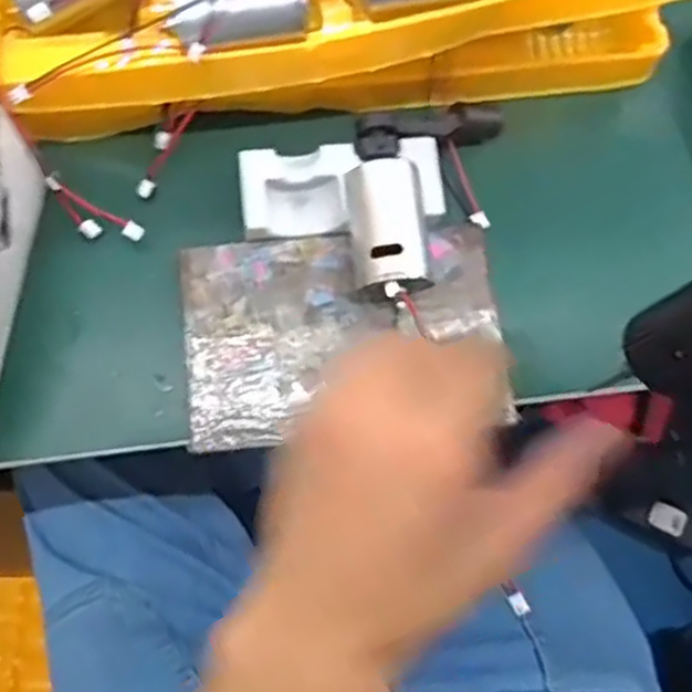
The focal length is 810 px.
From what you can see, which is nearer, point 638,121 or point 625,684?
point 638,121

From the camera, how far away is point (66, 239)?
38.5 centimetres

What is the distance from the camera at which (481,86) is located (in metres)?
0.43

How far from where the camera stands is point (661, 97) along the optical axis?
17.75 inches

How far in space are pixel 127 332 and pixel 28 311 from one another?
52 mm

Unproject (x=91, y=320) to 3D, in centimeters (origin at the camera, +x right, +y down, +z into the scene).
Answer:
(-12.7, -1.3, 38.4)

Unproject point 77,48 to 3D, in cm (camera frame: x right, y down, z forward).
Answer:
(-12.4, -13.8, 35.0)

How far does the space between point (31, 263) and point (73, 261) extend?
0.02 meters

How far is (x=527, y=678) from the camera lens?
20.20 inches

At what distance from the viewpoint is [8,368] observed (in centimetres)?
37.5

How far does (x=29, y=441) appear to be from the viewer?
37.0cm

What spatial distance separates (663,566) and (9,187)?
3.536 feet

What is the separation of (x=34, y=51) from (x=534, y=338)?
33.9cm

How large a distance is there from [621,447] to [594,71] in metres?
0.23

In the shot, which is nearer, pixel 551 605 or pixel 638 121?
pixel 638 121

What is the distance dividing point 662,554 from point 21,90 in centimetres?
107.1

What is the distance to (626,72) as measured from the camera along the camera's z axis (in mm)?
432

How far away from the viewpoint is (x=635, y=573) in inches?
46.03

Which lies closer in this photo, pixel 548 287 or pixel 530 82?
pixel 530 82

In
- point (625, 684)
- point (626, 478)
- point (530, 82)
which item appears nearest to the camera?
point (530, 82)

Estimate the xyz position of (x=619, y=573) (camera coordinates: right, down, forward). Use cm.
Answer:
(35.2, 29.7, 116.2)

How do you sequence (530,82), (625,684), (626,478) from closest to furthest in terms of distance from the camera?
(530,82) < (625,684) < (626,478)

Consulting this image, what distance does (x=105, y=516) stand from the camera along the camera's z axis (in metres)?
0.49
